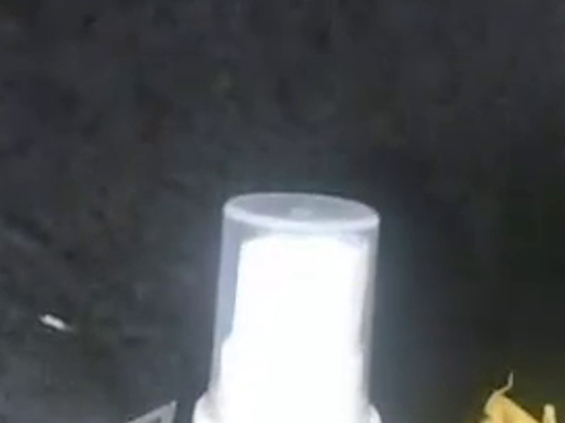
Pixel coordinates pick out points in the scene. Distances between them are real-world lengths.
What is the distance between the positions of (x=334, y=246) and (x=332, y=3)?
3.0cm

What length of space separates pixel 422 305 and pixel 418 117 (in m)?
0.024

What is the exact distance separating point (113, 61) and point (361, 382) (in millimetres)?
49

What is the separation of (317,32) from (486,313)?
42 mm

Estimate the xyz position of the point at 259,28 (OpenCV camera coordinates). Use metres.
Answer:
(-0.003, -0.022, 0.115)

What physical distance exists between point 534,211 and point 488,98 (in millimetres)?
15

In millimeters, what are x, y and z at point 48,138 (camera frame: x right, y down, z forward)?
(-29, -9, 119)

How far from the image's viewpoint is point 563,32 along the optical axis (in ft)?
0.372

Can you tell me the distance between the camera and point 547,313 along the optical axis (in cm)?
12.1

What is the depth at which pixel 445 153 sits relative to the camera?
0.117 metres

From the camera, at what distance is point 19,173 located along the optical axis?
0.394ft

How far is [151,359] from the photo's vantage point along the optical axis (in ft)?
0.412

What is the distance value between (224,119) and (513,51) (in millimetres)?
35

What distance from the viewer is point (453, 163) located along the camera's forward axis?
11.7 cm

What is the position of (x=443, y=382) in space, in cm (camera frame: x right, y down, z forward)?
(2.1, 2.3, 12.4)

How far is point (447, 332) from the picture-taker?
123 mm

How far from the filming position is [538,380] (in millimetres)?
124

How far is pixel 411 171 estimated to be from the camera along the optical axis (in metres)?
0.118
